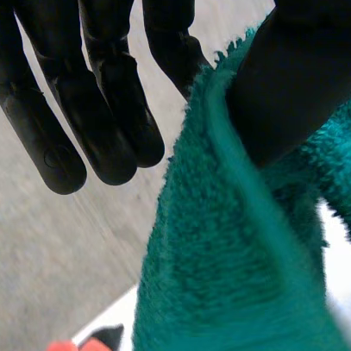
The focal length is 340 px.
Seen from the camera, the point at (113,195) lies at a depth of 70.6 centimeters.
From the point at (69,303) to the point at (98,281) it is 7.1 centimeters.
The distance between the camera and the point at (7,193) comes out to 60.9 centimeters.
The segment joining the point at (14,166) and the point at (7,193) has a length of 5.2 centimeters.
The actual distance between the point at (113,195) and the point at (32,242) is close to 18.5 centimeters.
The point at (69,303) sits 64.5 centimeters from the camera.
